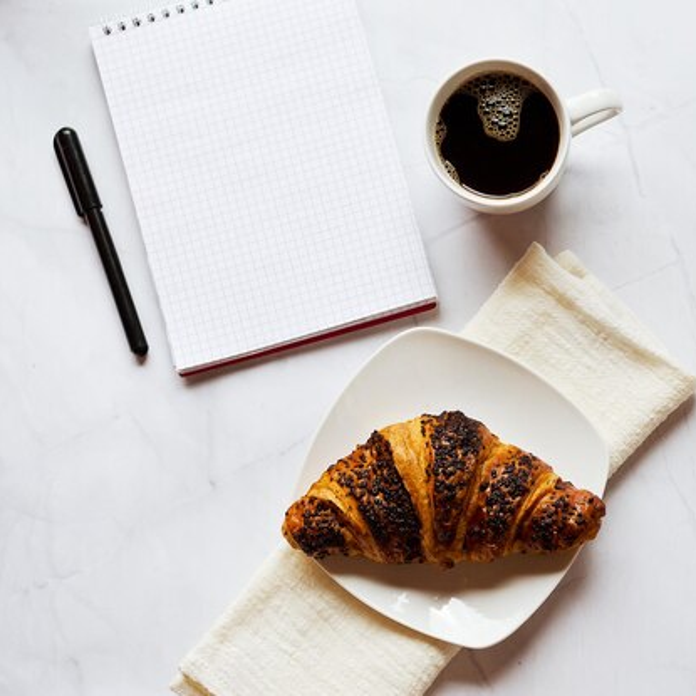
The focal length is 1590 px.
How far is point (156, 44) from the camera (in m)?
0.938
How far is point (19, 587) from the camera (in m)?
0.920
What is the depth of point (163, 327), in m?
0.928
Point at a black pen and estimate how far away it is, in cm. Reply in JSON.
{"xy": [98, 230], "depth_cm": 92.6}
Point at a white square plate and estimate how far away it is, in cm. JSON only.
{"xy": [505, 416], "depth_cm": 90.0}
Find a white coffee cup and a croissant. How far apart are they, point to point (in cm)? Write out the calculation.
White coffee cup: at (566, 116), depth: about 87.5 cm
Croissant: at (441, 498), depth: about 85.0 cm
Difference in the image plane: about 21.9 cm
Depth difference = 87.5 - 85.0 = 2.5 cm
Straight-line distance = sqrt(difference in the image plane^2 + depth difference^2) = sqrt(21.9^2 + 2.5^2) = 22.0 cm
